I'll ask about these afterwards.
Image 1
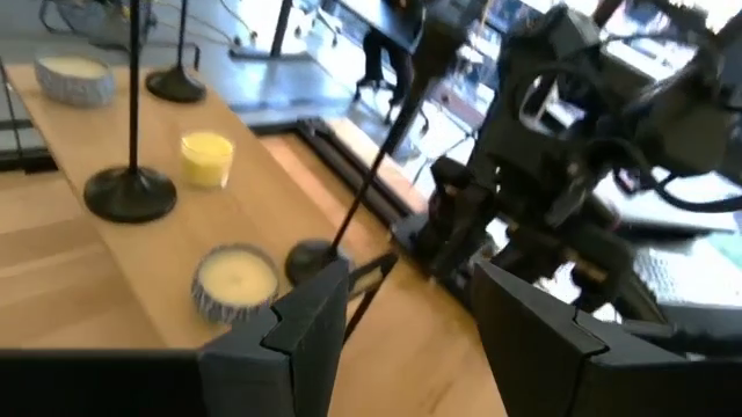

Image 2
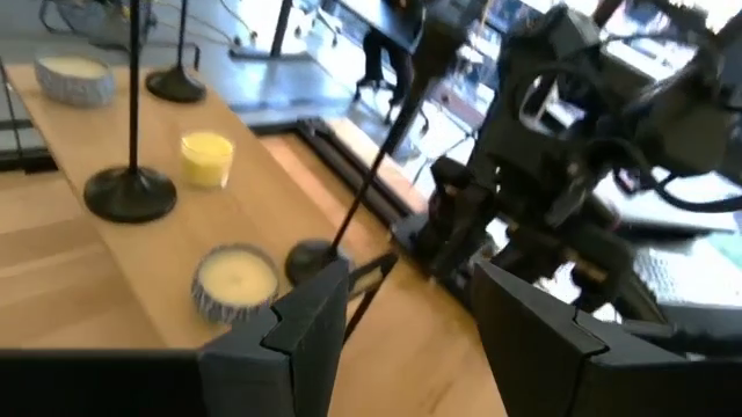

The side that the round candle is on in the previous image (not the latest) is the left.
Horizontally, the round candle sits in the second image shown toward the left.
